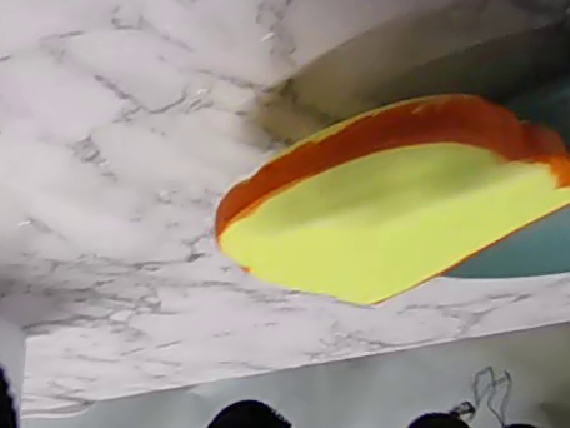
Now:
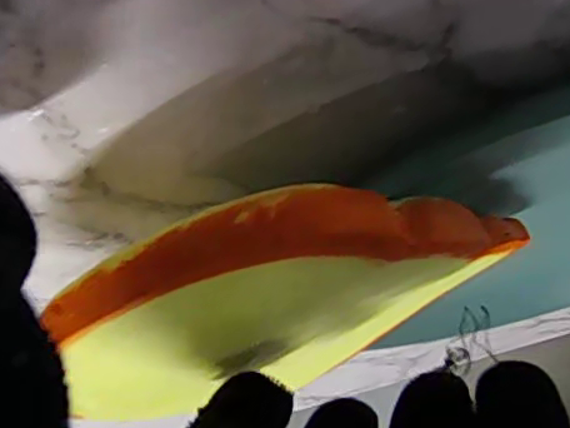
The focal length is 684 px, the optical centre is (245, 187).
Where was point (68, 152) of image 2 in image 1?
[282, 64]
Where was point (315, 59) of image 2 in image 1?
[471, 11]
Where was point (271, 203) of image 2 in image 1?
[440, 100]
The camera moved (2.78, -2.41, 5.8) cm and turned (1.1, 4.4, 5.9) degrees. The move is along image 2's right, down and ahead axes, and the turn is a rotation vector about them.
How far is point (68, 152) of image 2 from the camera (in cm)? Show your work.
In image 1: (282, 64)
Lens distortion: small
With the camera's turn undone = (282, 64) rotated by (-1.1, -4.4, -5.9) degrees = (217, 77)
Parallax in x = 217 - 68 = 149 px
Pixels from centre = 217 - 245 = -28 px
Depth = (focal length * move right - pixels from centre * move ahead) / parallax = (684 * 2.78 - (-28) * 5.8) / 149 = (1901.52 - (-162.4)) / 149 = 2063.92 / 149 = 13.9 cm
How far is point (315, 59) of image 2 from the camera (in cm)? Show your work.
In image 1: (471, 11)
Lens distortion: small
With the camera's turn undone = (471, 11) rotated by (-1.1, -4.4, -5.9) degrees = (395, 9)
Parallax in x = 395 - 315 = 80 px
Pixels from centre = 395 - 245 = 150 px
Depth = (focal length * move right - pixels from centre * move ahead) / parallax = (684 * 2.78 - 150 * 5.8) / 80 = (1901.52 - 870) / 80 = 1031.52 / 80 = 12.9 cm
